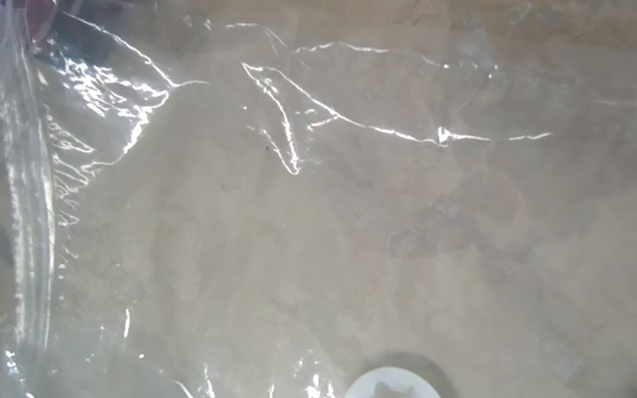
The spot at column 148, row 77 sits 293 mm from the camera.
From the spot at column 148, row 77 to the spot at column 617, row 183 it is 255 mm.
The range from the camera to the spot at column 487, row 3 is 211 mm.
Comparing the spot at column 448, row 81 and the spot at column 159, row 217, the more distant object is the spot at column 159, row 217.
